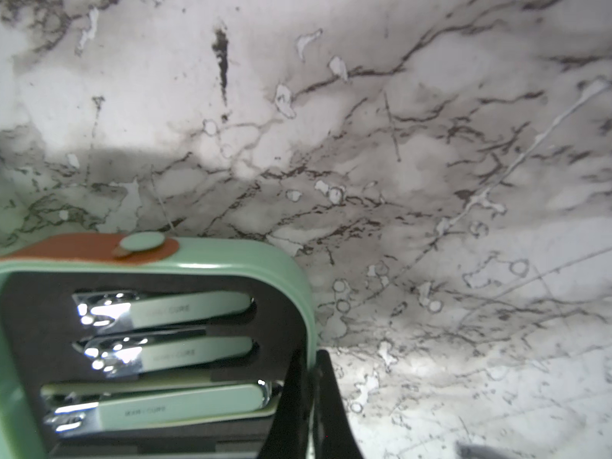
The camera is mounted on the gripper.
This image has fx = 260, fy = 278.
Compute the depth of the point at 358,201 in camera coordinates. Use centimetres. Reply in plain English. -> Seen from the camera, the point at 358,201 lies at a depth of 8.6 cm.
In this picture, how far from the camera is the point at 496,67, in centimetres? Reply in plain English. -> The estimated depth of the point at 496,67 from the camera is 6.9 cm.
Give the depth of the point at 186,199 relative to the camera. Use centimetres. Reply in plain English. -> The point at 186,199 has a depth from the camera of 9.8 cm.
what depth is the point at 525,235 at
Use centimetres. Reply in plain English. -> Looking through the camera, the point at 525,235 is about 8.0 cm away.
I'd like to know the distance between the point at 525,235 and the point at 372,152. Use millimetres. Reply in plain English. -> Taking depth into account, the point at 525,235 and the point at 372,152 are 54 mm apart.
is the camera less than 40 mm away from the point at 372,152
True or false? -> false
